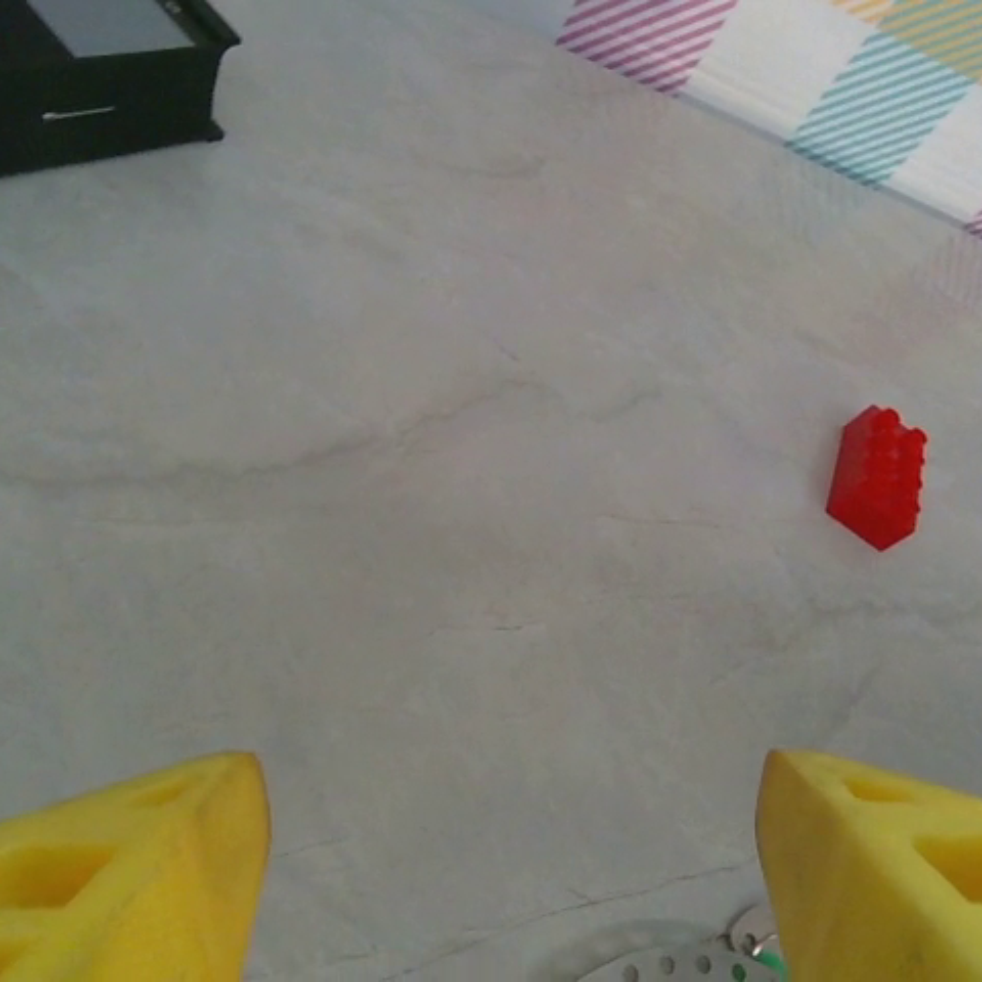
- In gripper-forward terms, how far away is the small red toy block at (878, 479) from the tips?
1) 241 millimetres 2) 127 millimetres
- 1) 241 millimetres
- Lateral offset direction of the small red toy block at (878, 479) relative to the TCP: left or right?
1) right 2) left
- 1) right
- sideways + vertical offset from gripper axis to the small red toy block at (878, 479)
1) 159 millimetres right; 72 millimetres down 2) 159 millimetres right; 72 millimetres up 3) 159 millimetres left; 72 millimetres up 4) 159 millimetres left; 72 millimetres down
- 1) 159 millimetres right; 72 millimetres down
